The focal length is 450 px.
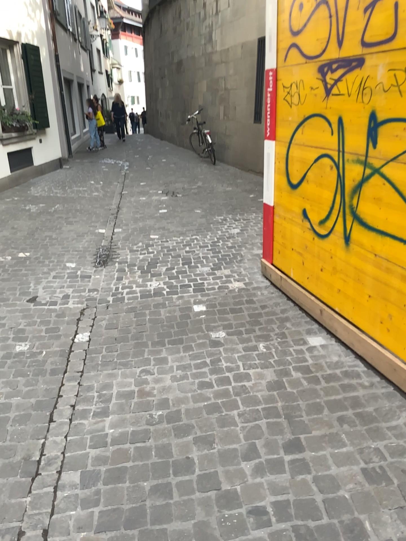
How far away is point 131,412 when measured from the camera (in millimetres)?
2318

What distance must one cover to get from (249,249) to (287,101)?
5.75ft

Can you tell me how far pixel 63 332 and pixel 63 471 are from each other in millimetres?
1288

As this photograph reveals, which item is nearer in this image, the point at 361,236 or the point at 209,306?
the point at 361,236

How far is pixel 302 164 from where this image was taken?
3.05 metres

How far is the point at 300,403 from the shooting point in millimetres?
2291

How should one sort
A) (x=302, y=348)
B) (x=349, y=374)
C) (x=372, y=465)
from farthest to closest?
(x=302, y=348) → (x=349, y=374) → (x=372, y=465)

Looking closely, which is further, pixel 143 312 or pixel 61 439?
pixel 143 312

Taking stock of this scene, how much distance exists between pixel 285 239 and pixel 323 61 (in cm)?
131

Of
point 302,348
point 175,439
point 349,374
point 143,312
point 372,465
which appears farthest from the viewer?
point 143,312

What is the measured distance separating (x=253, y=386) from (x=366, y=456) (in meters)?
0.68

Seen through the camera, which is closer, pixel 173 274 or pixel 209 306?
pixel 209 306

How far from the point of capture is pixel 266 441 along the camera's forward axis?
2.06 meters

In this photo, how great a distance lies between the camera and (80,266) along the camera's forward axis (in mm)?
4320

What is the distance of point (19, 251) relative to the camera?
466 centimetres

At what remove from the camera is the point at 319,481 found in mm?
1831

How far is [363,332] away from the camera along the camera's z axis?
8.65ft

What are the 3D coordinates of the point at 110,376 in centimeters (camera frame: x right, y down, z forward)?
(-54, 66, 263)

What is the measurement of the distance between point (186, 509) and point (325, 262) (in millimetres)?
1774

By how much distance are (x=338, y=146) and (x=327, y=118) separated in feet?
0.64

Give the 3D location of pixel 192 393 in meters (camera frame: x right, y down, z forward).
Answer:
(-0.05, 0.70, 2.44)

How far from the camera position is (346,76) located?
2.43 m

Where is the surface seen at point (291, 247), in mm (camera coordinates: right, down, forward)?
(682, -132, 3406)
